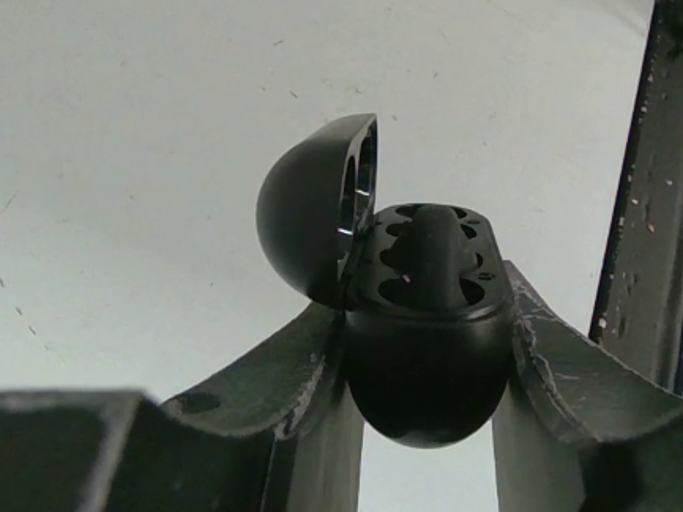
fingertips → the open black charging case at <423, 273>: 4.8 centimetres
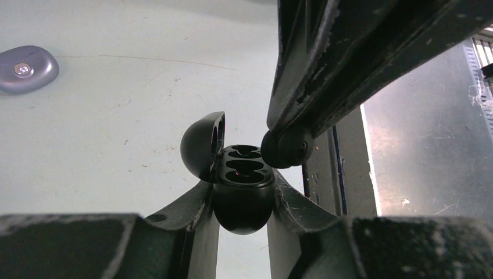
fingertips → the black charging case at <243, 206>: 5.9 centimetres
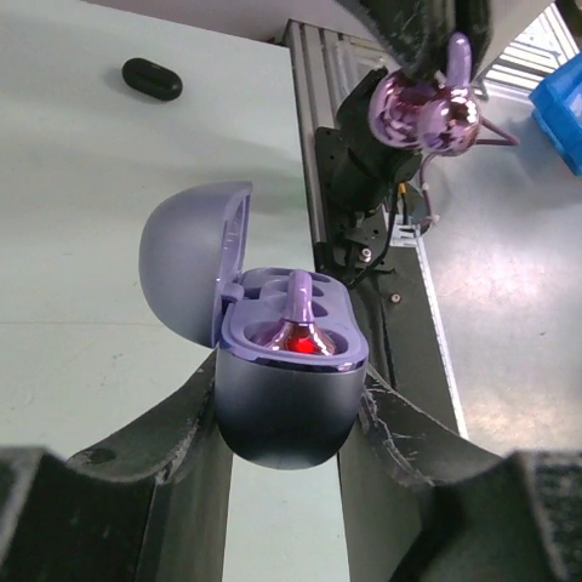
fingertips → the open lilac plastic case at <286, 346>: 6.3 centimetres
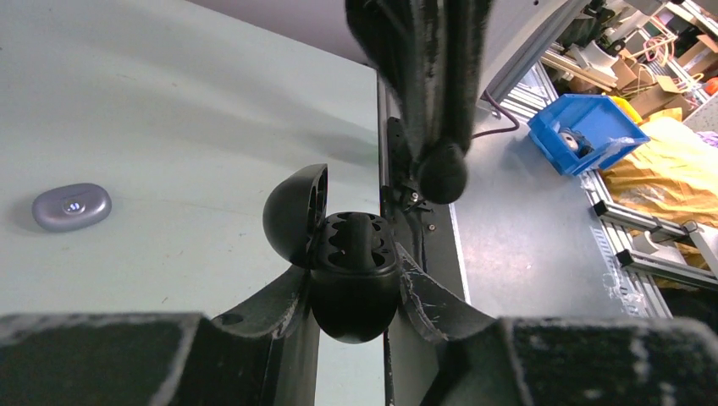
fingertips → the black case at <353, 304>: 6.1 centimetres
